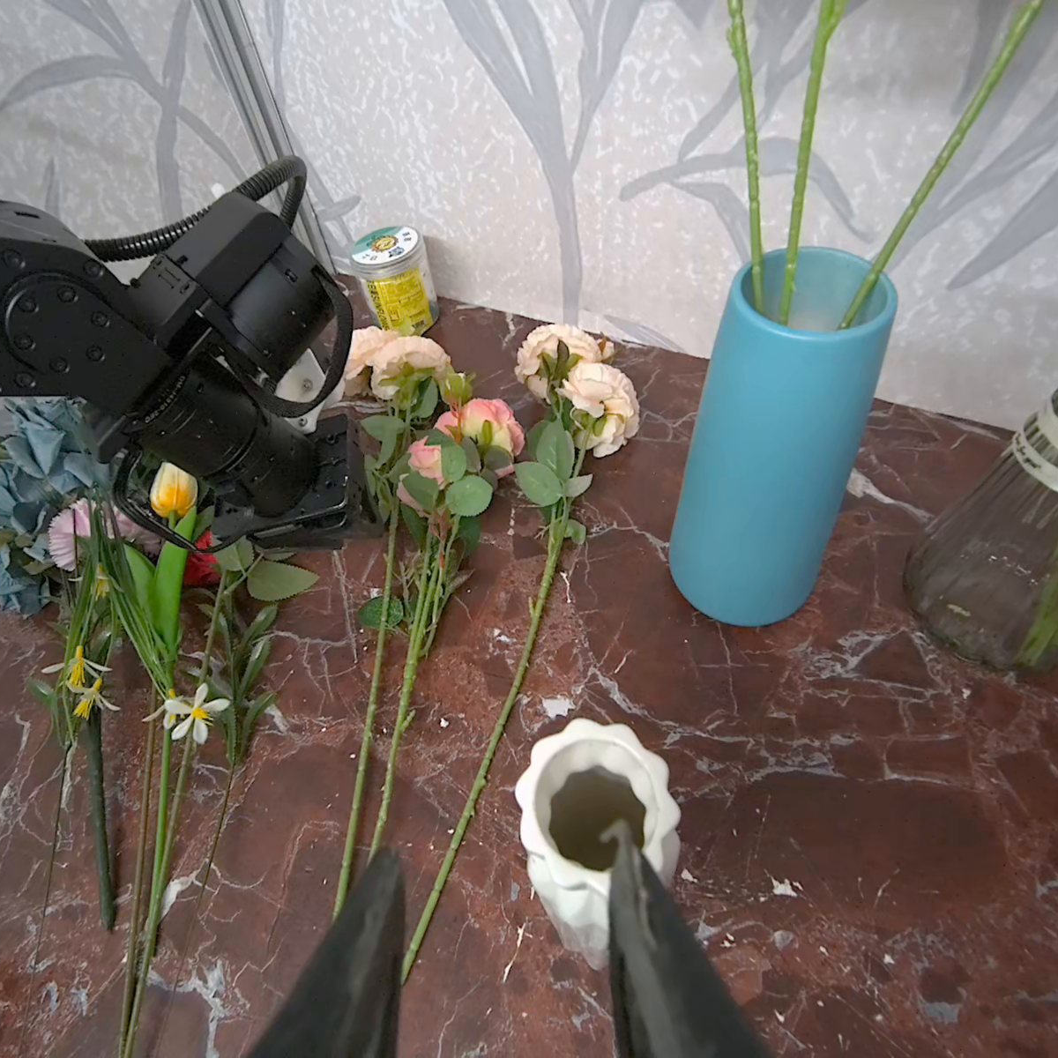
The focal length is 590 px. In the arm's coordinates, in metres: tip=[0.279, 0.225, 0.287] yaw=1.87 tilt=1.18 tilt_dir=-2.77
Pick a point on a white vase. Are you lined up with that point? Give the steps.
White vase: pixel (562, 893)
Spot straight below the gripper: (594, 1018)
Gap right in the picture ≈ -0.001 m
Gap up in the picture ≈ 0.022 m
Picture right, in the arm's axes = (cos(yaw), sin(yaw)) = (cos(1.87), sin(1.87)) = (-0.295, 0.956)
Picture up, in the arm's axes = (-sin(yaw), cos(yaw)) = (-0.956, -0.295)
Move = gap right × picture right + gap up × picture up = -0.001 × (-0.295, 0.956) + 0.022 × (-0.956, -0.295) = (-0.021, -0.007) m
Target = tip + move = (0.279, 0.225) + (-0.021, -0.007) = (0.258, 0.218) m
Length of the move = √((-0.021)² + (-0.007)²) = 0.022 m
Lined up (within 0.02 m)? 0.022 ≥ 0.02, so no
